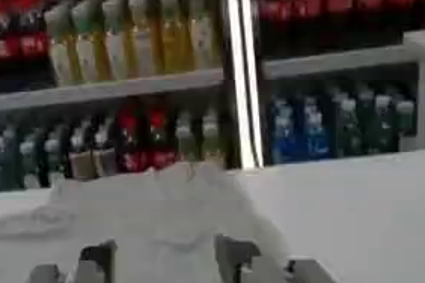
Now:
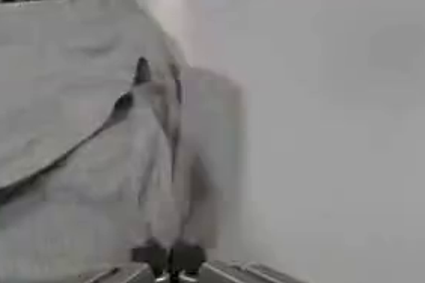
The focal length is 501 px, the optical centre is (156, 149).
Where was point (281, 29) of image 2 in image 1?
[402, 235]
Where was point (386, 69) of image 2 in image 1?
out of view
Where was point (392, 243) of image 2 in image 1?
out of view
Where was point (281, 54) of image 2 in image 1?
[410, 282]
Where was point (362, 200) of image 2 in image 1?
out of view
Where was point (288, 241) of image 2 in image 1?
out of view
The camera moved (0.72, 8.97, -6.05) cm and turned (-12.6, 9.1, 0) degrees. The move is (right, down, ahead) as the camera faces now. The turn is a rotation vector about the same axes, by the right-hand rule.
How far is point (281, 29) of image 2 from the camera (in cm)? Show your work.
Same point in image 1: (402, 235)
Lens distortion: small
With the camera's turn undone = (402, 235) rotated by (12.6, -9.1, 0) degrees = (307, 122)
Disparity in y = 122 − 29 = 93 px
Pixels from centre = 122 − 149 = -27 px
Depth = (focal length × move down − pixels from centre × move ahead) / disparity = (501 × 8.97 − (-27) × (-6.05)) / 93 = (4493.97 − 163.35) / 93 = 4330.62 / 93 = 46.6 cm
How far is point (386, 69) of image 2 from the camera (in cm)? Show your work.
Same point in image 1: out of view, so can't triangulate
Depth ≈ 38.2 cm
